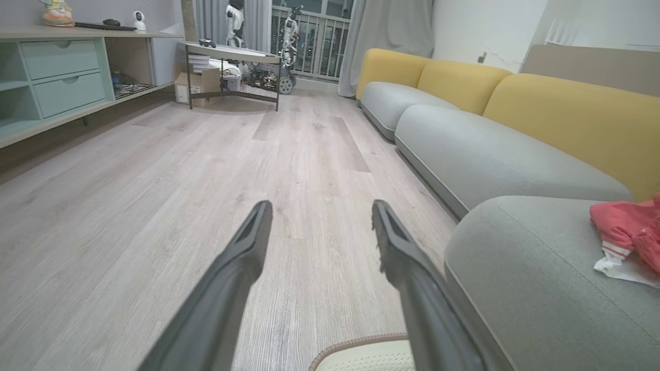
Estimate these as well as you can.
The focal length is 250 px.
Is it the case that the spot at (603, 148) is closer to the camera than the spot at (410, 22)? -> yes
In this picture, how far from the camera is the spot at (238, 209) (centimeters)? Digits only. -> 96.4
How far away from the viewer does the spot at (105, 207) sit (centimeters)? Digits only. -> 85.8
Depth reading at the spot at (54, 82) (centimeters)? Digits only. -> 98.9
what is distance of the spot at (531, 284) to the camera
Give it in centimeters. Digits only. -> 46.1
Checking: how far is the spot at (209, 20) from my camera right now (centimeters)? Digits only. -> 274.0
